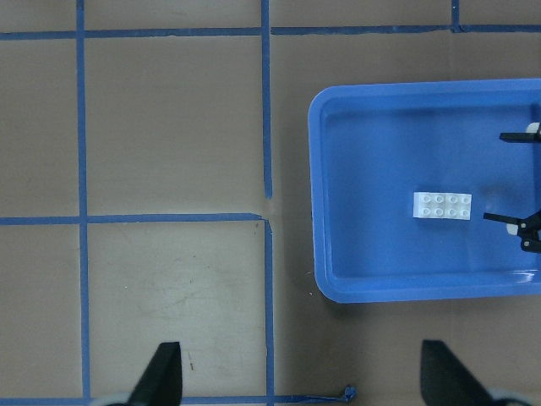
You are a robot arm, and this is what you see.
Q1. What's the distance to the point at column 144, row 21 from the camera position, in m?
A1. 0.509m

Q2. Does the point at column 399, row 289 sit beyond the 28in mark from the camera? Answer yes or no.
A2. no

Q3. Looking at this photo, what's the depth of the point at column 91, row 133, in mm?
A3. 511mm

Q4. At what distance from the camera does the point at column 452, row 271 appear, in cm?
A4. 50.9cm

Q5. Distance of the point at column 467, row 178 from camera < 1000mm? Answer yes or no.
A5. yes

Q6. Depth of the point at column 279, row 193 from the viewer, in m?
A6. 0.511m

